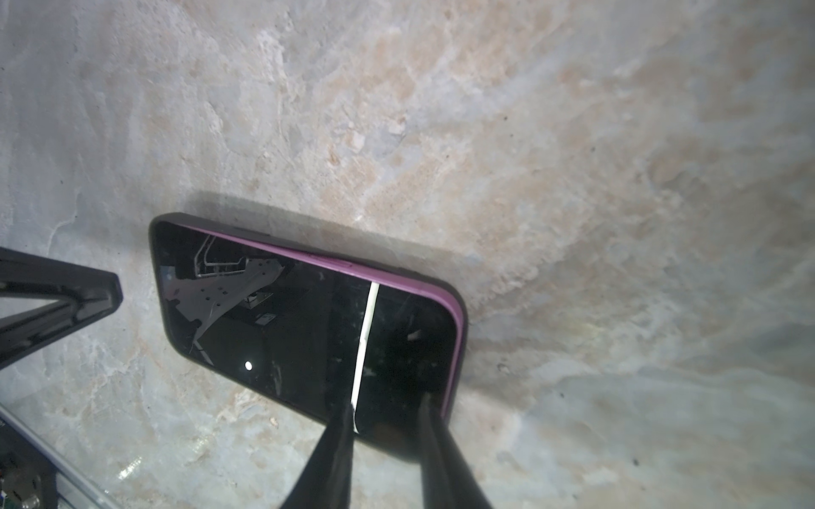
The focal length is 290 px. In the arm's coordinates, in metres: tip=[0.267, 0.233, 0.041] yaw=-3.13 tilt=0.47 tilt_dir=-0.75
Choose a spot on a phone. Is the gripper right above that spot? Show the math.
Phone: pixel (309, 325)
Where the gripper would land: (394, 395)
Error right in the picture ≈ -0.036 m
Error up in the picture ≈ 0.021 m
Picture right, in the arm's axes = (cos(yaw), sin(yaw)) = (cos(-3.13), sin(-3.13)) = (-1.000, -0.012)
Picture up, in the arm's axes = (-sin(yaw), cos(yaw)) = (0.012, -1.000)
Move = error right × picture right + error up × picture up = -0.036 × (-1.000, -0.012) + 0.021 × (0.012, -1.000) = (0.036, -0.021) m
New position = tip + move = (0.267, 0.233) + (0.036, -0.021) = (0.303, 0.212) m
Length of the move = √(0.036² + (-0.021)²) = 0.042 m
Lined up (within 0.02 m)? 0.042 ≥ 0.02, so no
